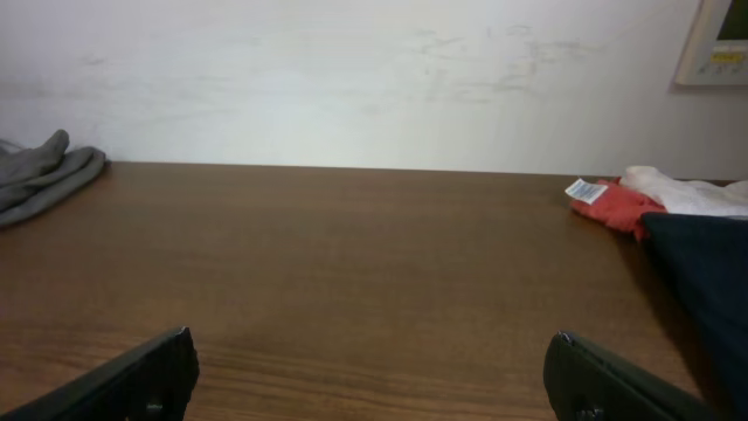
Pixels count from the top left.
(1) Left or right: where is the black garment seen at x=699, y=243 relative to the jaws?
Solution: right
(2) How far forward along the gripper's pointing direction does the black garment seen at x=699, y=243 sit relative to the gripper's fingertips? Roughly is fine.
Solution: 25 centimeters
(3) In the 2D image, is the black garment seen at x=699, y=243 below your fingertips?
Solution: no
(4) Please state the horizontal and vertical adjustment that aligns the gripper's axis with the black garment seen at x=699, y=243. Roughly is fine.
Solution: 32 centimeters right and 11 centimeters down
